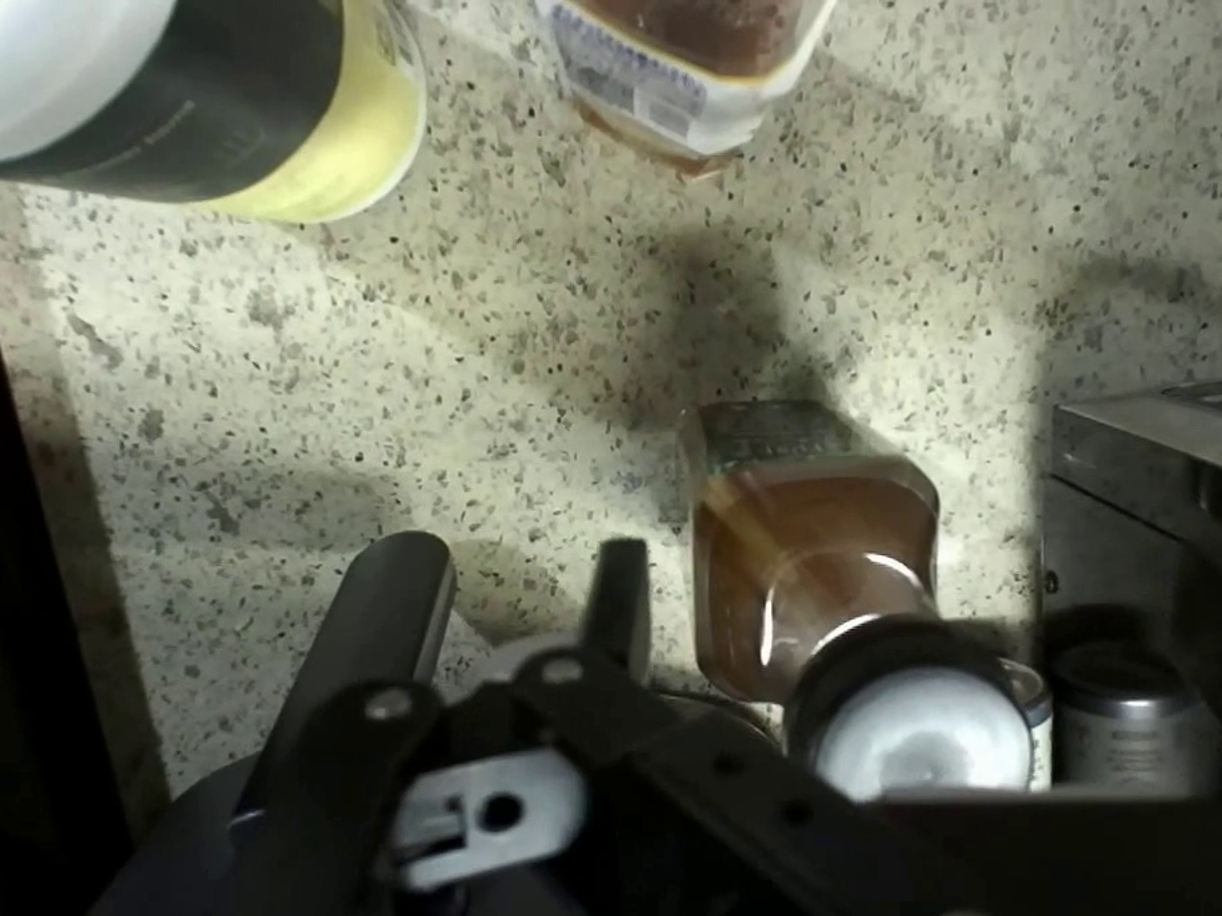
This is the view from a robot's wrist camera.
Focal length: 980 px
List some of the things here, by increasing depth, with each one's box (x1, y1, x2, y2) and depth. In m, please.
brown jar with label: [538, 0, 836, 180]; 0.187 m
brown jar with label: [681, 401, 938, 701]; 0.224 m

